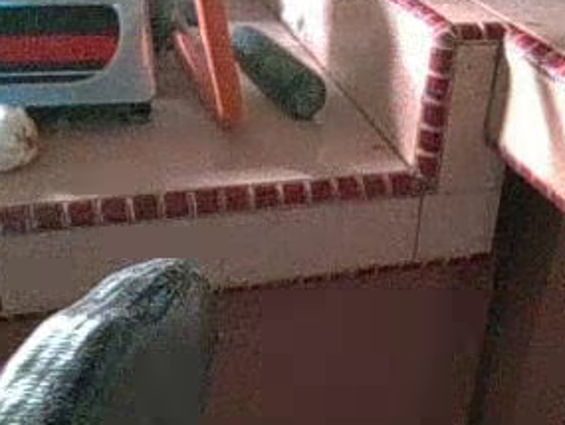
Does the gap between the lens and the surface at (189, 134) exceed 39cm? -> Yes
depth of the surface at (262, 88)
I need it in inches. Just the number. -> 26.0
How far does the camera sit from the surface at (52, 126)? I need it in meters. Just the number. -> 0.589
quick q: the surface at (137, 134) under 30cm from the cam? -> No
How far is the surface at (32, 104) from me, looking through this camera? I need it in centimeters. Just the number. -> 57.1
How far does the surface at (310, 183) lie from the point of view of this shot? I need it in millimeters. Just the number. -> 539
